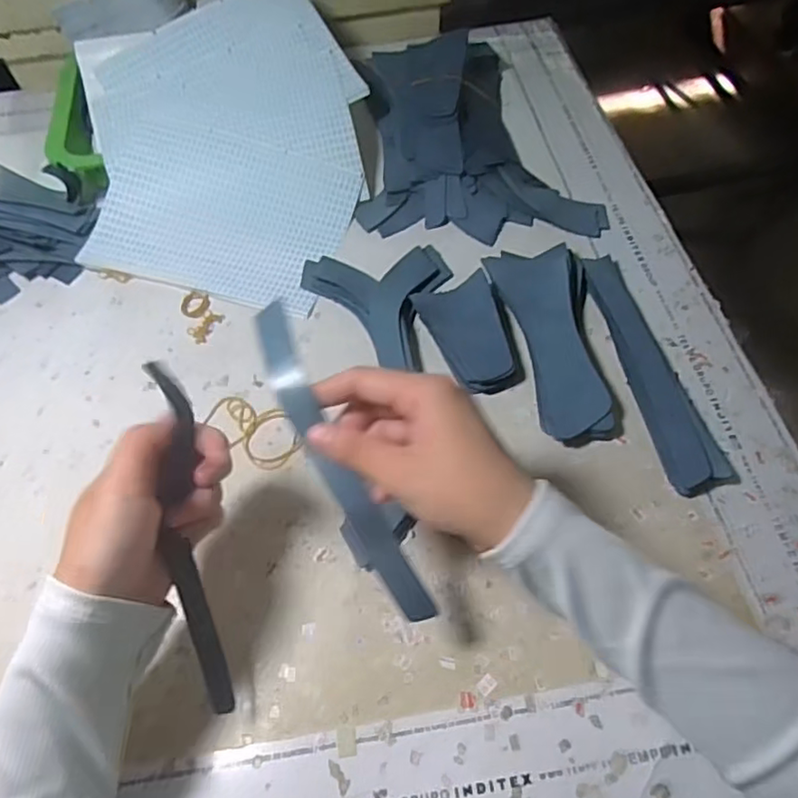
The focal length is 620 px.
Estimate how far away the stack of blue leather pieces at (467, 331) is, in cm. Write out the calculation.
Edges: (450, 289), (501, 391)
True span: about 8.2 cm
Span in pixels = sqrt((501 - 450)^2 + (391 - 289)^2) = 114 px
Depth = focal length * true span / span in pixels = 620 * 8.2 / 114 = 44.6 cm
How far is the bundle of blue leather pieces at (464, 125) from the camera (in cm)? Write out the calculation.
Edges: (355, 216), (607, 216)
True span: about 22.6 cm
Span in pixels = 607 - 355 = 252 px
Depth = focal length * true span / span in pixels = 620 * 22.6 / 252 = 55.6 cm
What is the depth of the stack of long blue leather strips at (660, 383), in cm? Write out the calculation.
Edges: (581, 260), (710, 488)
True span: about 18.2 cm
Span in pixels = sqrt((710 - 581)^2 + (488 - 260)^2) = 262 px
Depth = focal length * true span / span in pixels = 620 * 18.2 / 262 = 43.1 cm
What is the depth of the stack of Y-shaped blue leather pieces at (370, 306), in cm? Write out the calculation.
Edges: (301, 275), (452, 275)
True span: about 11.5 cm
Span in pixels = 452 - 301 = 151 px
Depth = focal length * true span / span in pixels = 620 * 11.5 / 151 = 47.2 cm
